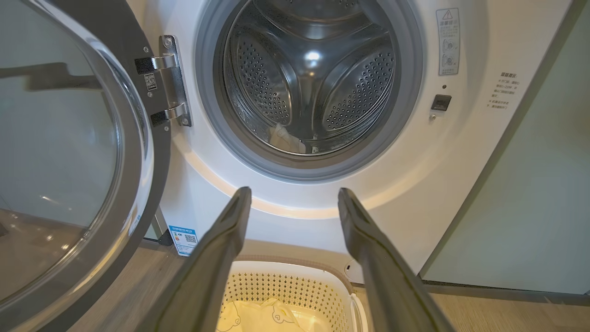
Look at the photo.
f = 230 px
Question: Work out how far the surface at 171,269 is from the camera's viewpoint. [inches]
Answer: 23.6 inches

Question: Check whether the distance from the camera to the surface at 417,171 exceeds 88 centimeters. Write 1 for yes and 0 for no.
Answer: 0

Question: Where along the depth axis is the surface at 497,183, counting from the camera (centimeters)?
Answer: 35.6 centimeters

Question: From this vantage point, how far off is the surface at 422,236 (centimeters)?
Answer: 43.8 centimeters

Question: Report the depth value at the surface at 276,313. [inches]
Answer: 18.2 inches

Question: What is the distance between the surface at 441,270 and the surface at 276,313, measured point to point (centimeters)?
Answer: 36.8 centimeters

